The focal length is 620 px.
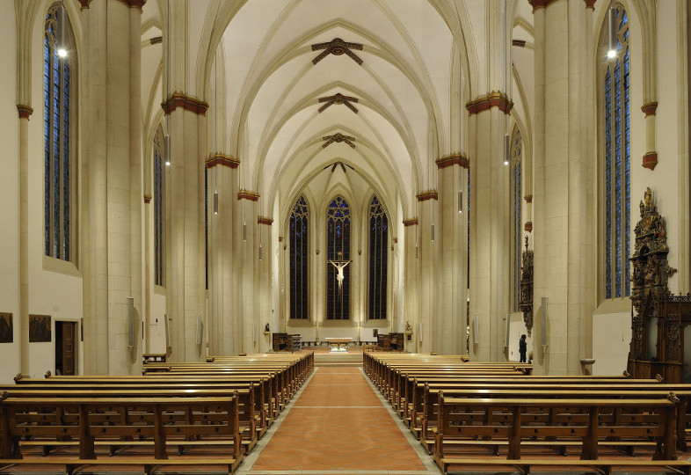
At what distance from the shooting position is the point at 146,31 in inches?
803

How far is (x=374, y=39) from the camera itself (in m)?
23.9

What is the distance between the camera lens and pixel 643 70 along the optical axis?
14.9 m

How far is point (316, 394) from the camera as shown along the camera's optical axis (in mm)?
14750

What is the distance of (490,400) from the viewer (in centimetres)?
577

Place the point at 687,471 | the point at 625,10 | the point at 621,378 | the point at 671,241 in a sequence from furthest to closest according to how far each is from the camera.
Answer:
the point at 625,10, the point at 671,241, the point at 621,378, the point at 687,471

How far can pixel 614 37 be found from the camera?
8.46 m

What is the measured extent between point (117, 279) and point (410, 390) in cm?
545

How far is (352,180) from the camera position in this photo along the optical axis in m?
46.2

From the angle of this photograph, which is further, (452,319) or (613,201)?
(452,319)

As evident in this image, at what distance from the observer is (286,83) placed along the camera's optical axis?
90.6 feet

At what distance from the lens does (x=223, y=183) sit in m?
22.7

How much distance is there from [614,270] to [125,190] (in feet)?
44.6

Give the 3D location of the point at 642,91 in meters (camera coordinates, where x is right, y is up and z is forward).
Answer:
(7.41, 3.63, 15.60)

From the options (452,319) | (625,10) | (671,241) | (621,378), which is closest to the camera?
(621,378)

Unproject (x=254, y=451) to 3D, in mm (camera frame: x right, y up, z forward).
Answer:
(-1091, -2566, 7488)

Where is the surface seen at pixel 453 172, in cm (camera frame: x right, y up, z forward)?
(382, 229, 2217)

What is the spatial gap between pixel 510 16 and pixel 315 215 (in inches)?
1241

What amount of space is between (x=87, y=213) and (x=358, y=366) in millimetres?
18181

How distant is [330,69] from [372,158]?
40.2ft

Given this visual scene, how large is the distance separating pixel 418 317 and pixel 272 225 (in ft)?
42.9

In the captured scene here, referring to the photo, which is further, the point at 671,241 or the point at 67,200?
the point at 67,200

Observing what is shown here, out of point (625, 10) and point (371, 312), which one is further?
point (371, 312)
